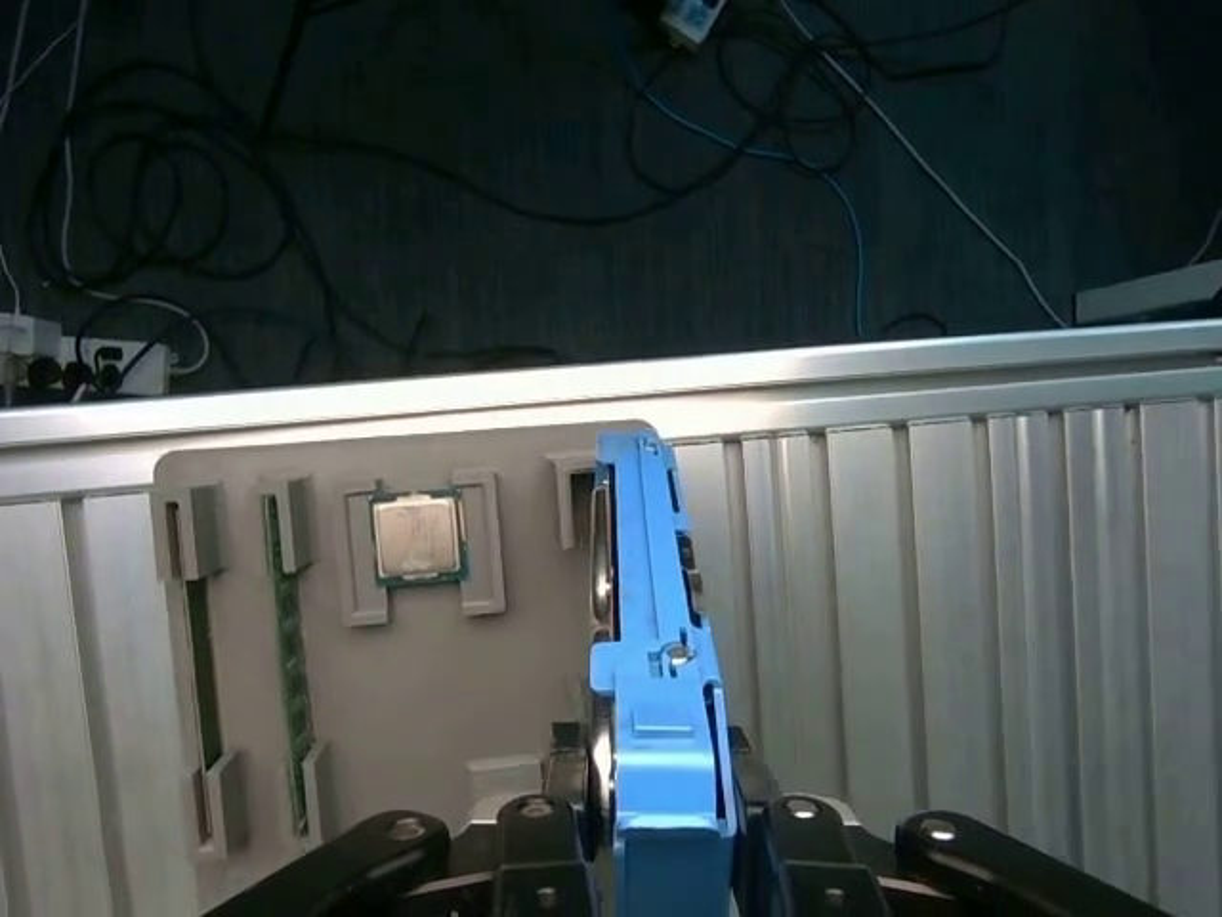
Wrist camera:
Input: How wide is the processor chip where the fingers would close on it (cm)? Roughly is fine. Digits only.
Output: 4
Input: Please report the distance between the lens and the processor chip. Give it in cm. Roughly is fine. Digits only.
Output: 31
